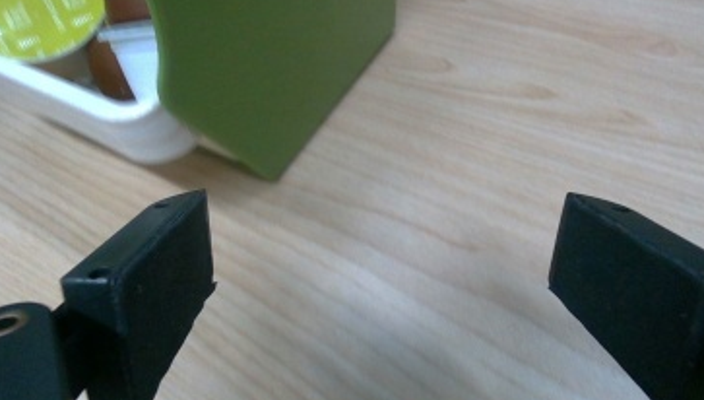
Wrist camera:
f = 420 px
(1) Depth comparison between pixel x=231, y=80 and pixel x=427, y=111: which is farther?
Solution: pixel x=427, y=111
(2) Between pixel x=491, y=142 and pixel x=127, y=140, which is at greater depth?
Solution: pixel x=491, y=142
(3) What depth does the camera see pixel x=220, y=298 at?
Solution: approximately 0.145 meters
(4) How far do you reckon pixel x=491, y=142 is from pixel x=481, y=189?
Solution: approximately 0.026 meters
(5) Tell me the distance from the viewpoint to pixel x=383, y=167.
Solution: approximately 0.175 meters
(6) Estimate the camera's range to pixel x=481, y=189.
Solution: approximately 0.167 meters
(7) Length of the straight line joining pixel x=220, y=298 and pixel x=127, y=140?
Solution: approximately 0.061 meters
